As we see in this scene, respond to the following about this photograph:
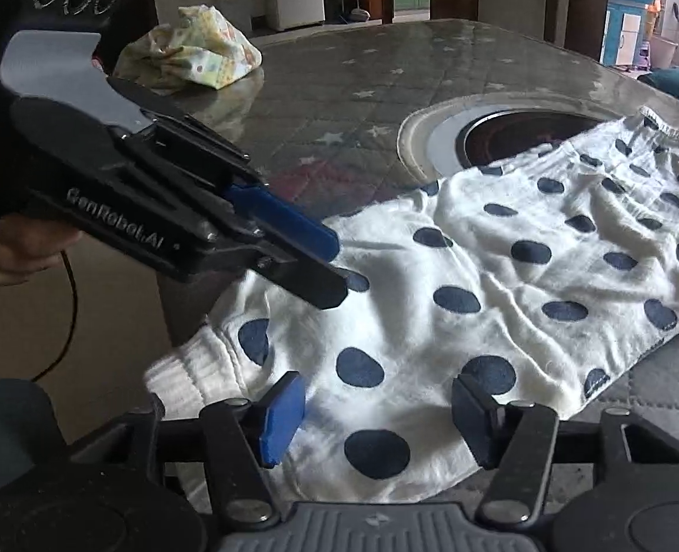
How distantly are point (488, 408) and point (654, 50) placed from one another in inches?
169.48

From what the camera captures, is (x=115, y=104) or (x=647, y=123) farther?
(x=647, y=123)

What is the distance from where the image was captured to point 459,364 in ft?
0.57

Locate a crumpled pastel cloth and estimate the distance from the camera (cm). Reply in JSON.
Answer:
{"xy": [188, 52], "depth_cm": 50.7}

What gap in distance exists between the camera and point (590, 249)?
0.758 ft

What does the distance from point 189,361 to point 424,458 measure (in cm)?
9.6

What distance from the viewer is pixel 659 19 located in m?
2.62

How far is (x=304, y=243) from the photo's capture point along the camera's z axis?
0.19 metres

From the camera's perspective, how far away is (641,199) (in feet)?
0.89

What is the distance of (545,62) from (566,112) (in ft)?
0.72

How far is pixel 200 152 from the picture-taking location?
19.0 centimetres

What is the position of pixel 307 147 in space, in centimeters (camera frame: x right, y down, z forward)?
(-3.0, -11.4, 37.5)

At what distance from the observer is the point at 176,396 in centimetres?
15.5

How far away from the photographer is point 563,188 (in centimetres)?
29.2

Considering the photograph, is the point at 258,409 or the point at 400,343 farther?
the point at 400,343

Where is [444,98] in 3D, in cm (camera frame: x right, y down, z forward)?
(11.3, -19.7, 44.4)

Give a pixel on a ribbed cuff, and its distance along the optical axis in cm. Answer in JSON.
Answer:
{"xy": [183, 376], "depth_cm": 15.9}

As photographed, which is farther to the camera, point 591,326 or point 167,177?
point 591,326

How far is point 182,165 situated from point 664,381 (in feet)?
0.85
